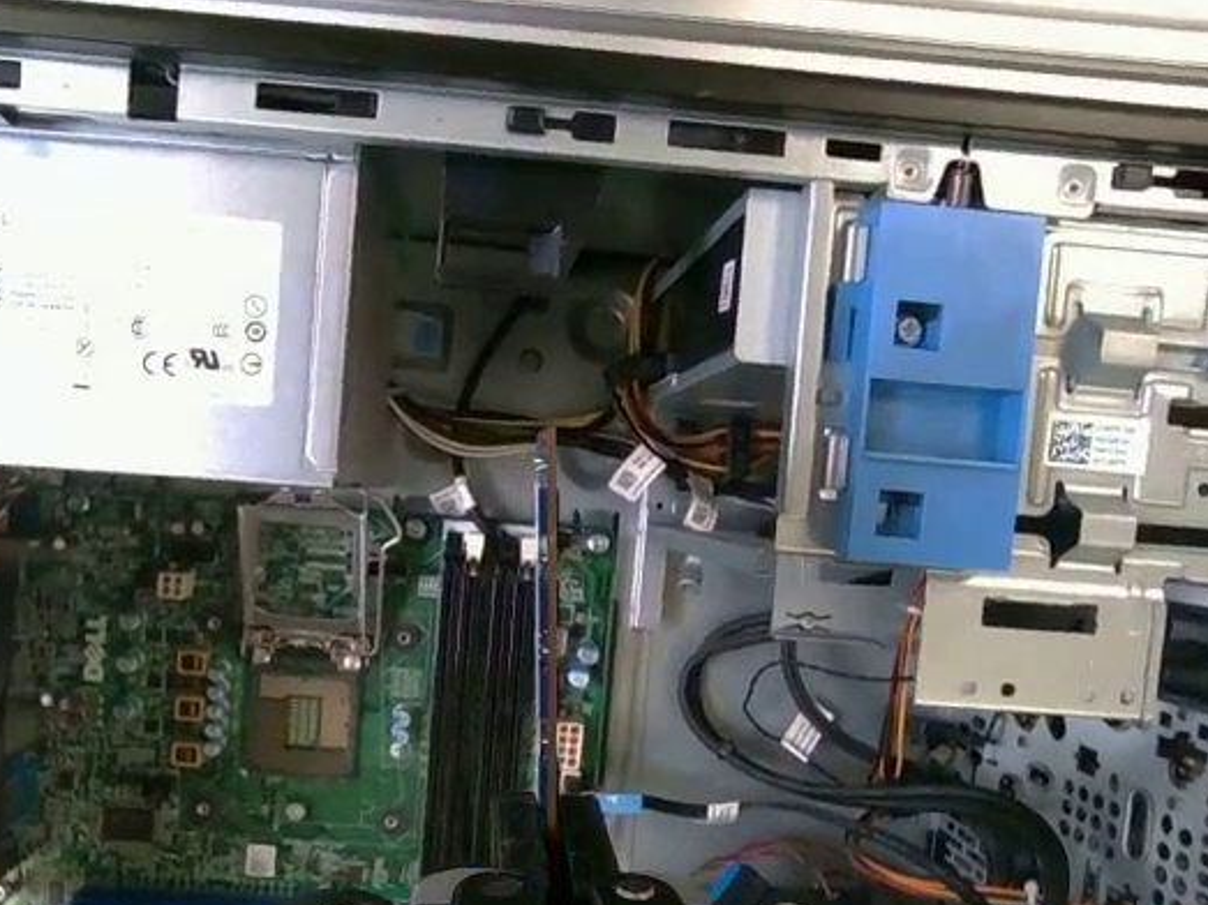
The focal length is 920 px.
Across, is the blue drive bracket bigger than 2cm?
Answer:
Yes
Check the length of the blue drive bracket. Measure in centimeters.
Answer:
8.2cm
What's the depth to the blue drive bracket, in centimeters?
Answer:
20.6cm
